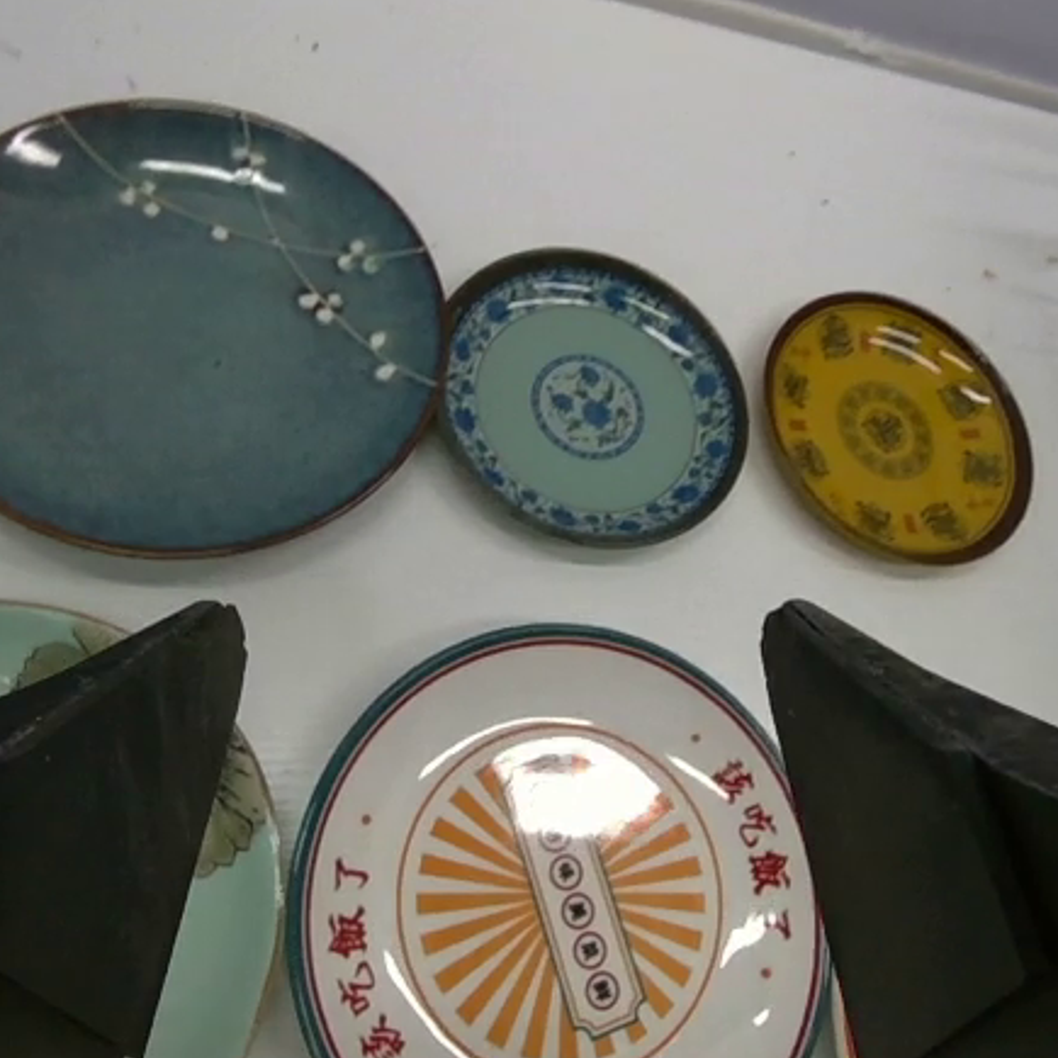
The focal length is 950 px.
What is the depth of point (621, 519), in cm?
41.3
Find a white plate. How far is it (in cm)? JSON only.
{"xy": [550, 867], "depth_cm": 35.0}
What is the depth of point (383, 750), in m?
0.34
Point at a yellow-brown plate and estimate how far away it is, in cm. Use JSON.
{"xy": [903, 441], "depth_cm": 47.8}
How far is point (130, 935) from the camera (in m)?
0.11
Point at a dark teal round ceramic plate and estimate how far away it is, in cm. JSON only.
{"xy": [161, 319], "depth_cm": 39.0}
